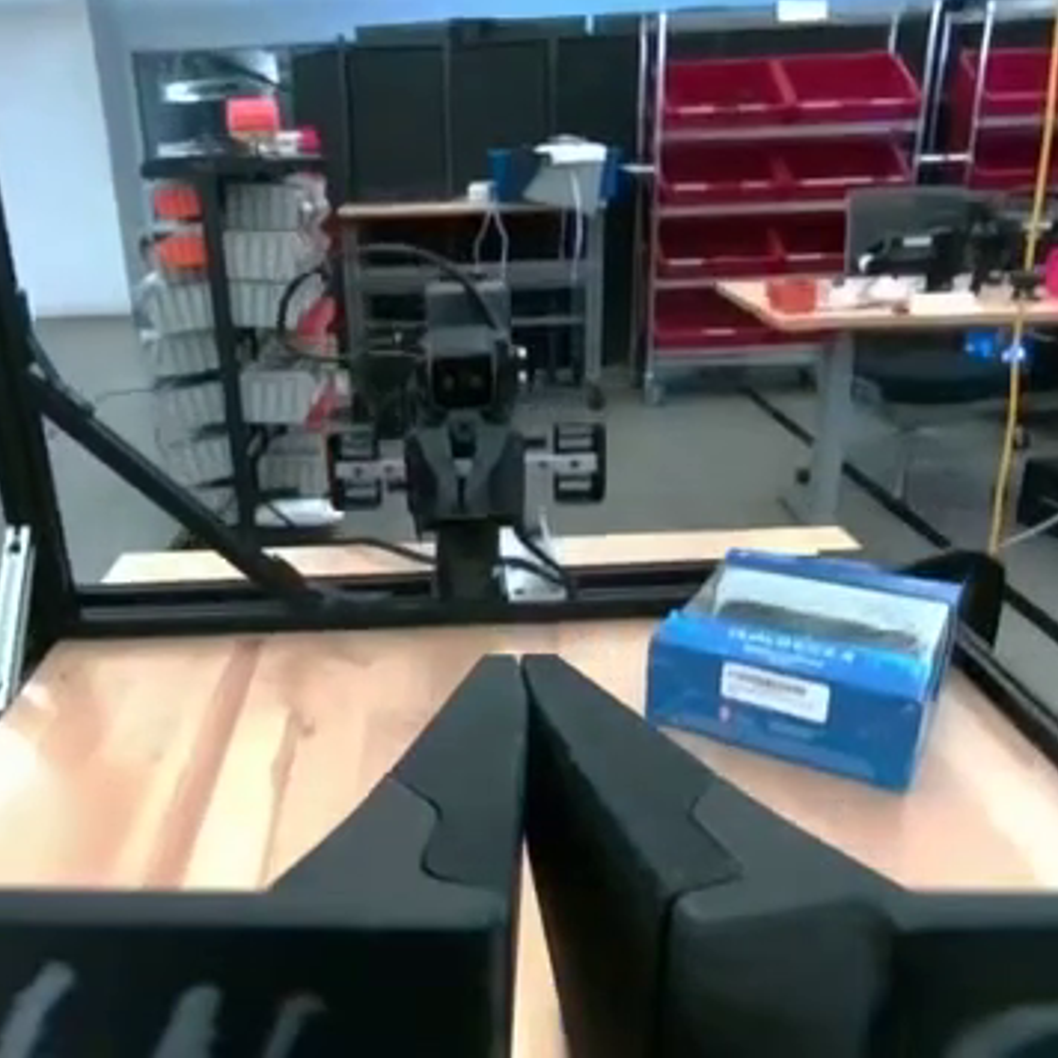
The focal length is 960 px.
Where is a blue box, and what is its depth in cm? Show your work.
Location: (803, 658)
Endpoints: (668, 615), (937, 691)
Size in the image = √((937 - 668)² + (691 - 615)²) = 280 px
Real size ≈ 16.6 cm
Distance = focal length × real size / size in the image = 960 × 16.6 / 280 = 56.9 cm
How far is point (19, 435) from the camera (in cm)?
73.7
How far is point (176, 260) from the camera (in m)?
2.488
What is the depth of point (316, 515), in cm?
277.6
